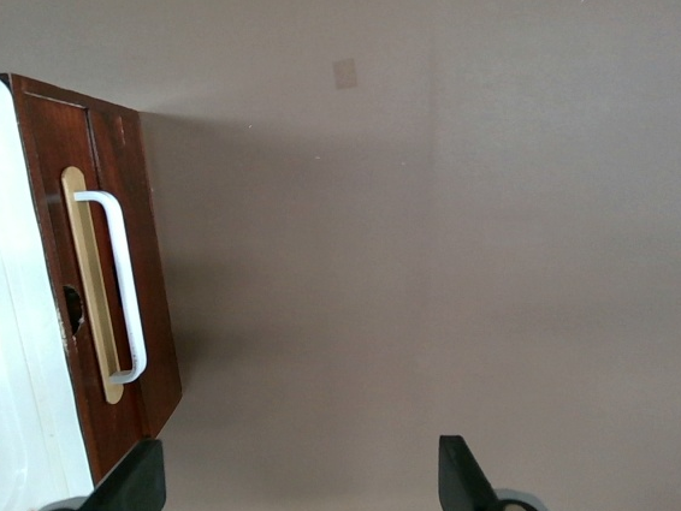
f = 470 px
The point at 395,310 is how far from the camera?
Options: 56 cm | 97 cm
56 cm

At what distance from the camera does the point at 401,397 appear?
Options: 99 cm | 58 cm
58 cm

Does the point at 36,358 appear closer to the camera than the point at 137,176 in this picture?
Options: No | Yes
Yes

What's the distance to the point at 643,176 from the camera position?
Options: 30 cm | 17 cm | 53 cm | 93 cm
53 cm

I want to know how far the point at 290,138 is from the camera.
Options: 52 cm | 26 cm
52 cm

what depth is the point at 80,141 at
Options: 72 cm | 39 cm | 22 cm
39 cm

